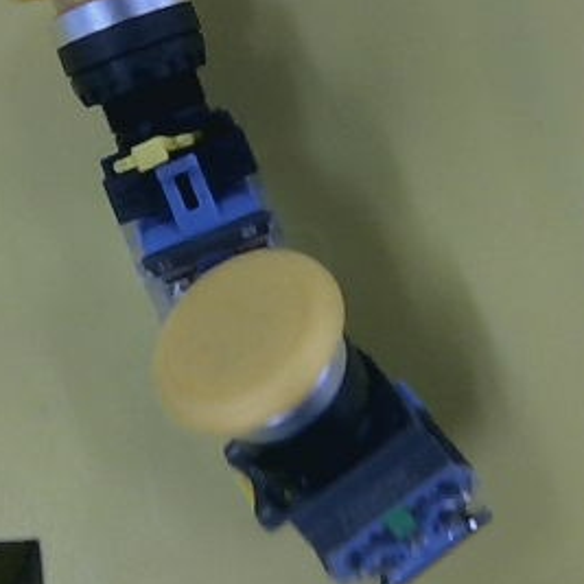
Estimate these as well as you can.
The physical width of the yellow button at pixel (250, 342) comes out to 3.7 cm.
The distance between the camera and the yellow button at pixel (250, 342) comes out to 18.0 cm.
